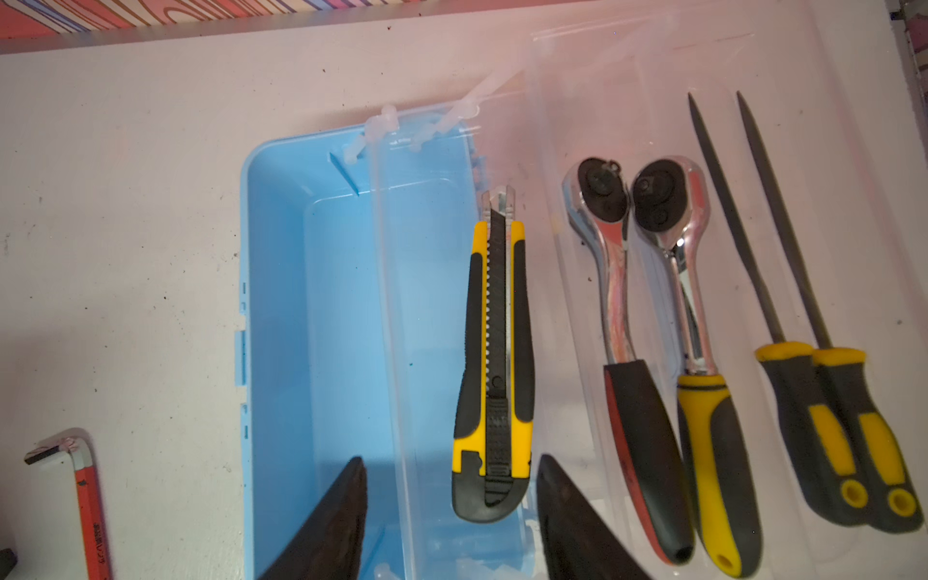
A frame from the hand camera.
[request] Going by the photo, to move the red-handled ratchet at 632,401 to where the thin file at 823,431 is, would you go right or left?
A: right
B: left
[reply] A
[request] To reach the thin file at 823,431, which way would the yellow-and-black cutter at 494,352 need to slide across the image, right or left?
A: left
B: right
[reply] B
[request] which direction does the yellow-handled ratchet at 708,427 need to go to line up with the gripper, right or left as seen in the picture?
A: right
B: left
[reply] B
